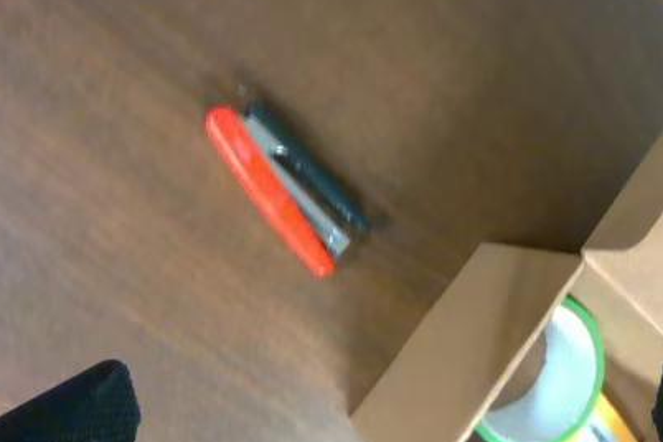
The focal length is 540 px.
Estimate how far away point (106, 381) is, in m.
0.086
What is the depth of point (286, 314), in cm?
30.0
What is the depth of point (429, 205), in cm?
32.8
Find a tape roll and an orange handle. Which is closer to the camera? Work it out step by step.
Tape roll: at (525, 427), depth ≈ 31.1 cm
Orange handle: at (228, 132), depth ≈ 27.1 cm
Compare the depths: 27.1 < 31.1
Closer to the camera: orange handle
